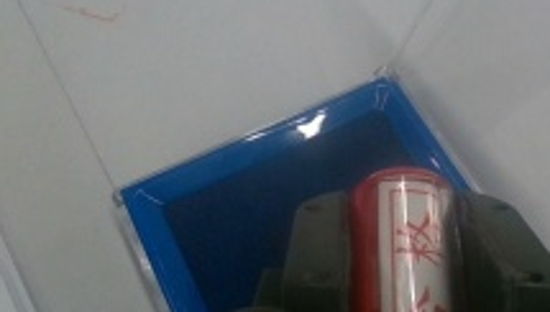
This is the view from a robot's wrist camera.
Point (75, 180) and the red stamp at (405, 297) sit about 12.2 cm from each other.
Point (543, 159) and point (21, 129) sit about 16.2 cm from each other.
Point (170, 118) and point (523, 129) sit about 11.2 cm from each other.
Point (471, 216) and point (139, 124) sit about 12.1 cm from each other.
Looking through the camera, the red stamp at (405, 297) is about 8.1 cm away.
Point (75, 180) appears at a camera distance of 17.4 cm.
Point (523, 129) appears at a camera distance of 17.0 cm.
